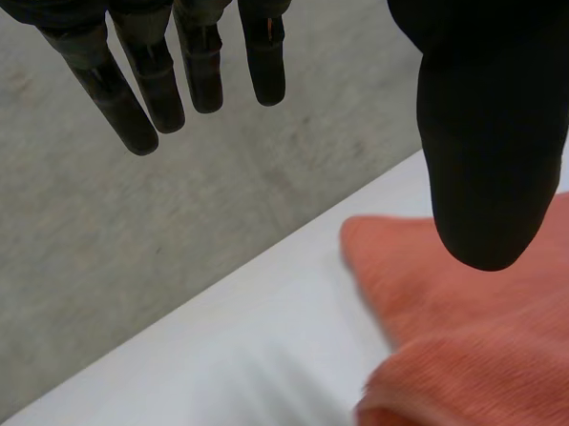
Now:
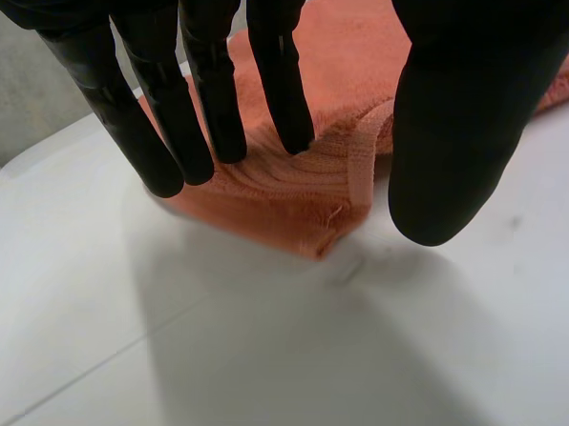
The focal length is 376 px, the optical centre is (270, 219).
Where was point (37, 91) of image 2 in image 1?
[31, 355]
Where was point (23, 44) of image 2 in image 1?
[23, 314]
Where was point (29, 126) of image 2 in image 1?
[17, 391]
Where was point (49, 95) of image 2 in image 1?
[42, 358]
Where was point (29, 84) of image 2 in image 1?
[23, 350]
